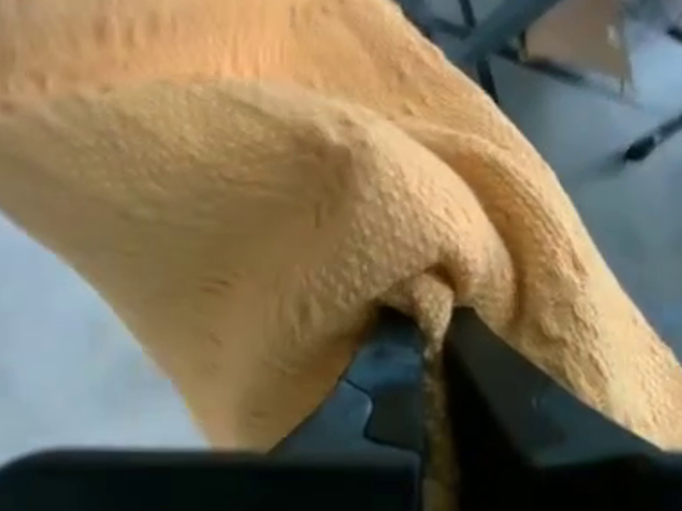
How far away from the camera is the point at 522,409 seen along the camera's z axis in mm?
67

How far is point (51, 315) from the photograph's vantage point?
9.31 inches

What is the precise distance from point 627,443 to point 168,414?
0.215 m

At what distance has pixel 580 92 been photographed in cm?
225.4

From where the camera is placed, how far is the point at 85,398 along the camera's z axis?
233 millimetres

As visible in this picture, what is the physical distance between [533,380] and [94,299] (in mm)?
213

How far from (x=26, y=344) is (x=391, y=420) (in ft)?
0.681

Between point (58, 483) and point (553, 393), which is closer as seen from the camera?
point (58, 483)

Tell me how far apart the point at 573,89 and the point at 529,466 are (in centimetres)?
243.8

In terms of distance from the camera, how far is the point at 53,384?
23.0 centimetres

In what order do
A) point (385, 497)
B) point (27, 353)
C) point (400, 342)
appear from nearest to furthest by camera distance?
point (385, 497) < point (400, 342) < point (27, 353)

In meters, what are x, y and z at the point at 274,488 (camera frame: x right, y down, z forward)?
(-0.004, 0.014, 0.035)

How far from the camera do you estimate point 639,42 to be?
5.691 ft

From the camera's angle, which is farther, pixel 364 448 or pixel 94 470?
pixel 364 448

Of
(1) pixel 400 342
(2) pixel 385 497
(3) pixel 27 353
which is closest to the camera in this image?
(2) pixel 385 497

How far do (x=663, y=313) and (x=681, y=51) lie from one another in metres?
1.080

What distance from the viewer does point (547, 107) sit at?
2.071 m

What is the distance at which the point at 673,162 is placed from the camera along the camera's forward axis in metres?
2.542

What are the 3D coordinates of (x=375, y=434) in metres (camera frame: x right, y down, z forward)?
(0.004, 0.019, 0.062)

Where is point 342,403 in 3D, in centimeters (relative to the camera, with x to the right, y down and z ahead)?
(0.0, 1.7, 6.9)

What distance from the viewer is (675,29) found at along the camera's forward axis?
194.8cm

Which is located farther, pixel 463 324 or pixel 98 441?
pixel 98 441
